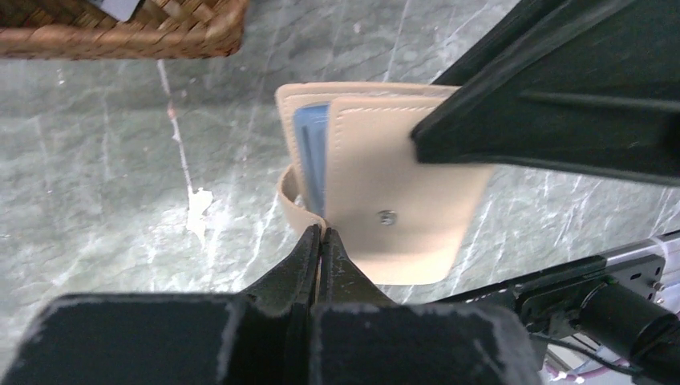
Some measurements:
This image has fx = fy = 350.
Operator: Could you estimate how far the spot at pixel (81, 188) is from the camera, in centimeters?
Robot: approx. 19.6 cm
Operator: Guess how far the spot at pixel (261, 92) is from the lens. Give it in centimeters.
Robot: approx. 20.9 cm
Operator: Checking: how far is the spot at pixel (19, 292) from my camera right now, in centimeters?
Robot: approx. 20.3 cm
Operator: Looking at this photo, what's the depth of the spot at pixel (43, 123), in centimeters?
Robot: approx. 18.1 cm
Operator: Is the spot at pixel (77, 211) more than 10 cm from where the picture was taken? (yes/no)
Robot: yes
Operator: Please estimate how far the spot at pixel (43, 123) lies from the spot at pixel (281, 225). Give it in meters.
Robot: approx. 0.143 m
